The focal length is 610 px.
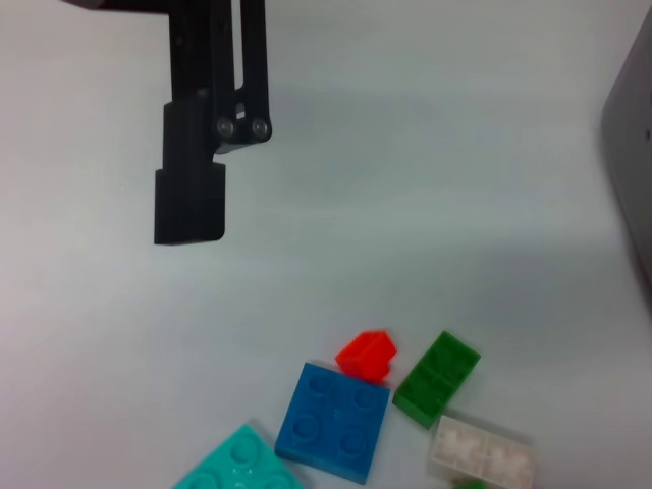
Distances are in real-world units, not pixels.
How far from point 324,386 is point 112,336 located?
8.0 cm

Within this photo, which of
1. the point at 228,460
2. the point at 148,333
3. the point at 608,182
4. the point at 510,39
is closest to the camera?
the point at 228,460

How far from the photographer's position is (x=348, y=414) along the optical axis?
0.202 metres

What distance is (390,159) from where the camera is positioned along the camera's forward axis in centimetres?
28.5

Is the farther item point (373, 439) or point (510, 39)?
point (510, 39)

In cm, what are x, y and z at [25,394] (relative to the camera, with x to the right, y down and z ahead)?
(-10.3, 4.9, 21.0)

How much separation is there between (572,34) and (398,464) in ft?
0.876

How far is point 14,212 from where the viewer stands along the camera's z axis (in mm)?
255

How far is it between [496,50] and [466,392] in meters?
0.203

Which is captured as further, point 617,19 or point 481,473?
point 617,19

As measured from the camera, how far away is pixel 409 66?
1.070 ft

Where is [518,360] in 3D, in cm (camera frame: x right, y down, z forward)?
(6.8, 4.1, 22.7)

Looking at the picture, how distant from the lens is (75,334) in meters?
0.224

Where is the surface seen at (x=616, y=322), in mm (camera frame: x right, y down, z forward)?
(109, 28, 239)

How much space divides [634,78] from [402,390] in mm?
163

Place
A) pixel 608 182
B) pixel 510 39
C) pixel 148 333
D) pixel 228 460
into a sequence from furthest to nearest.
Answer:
pixel 510 39 > pixel 608 182 > pixel 148 333 > pixel 228 460

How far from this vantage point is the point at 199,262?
0.805 ft

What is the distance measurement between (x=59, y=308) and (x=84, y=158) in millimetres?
77

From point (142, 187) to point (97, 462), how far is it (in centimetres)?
11.6

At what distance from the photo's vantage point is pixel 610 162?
278 mm

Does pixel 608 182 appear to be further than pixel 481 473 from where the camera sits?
Yes

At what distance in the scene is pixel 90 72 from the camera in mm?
308

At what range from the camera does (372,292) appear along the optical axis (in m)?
0.241
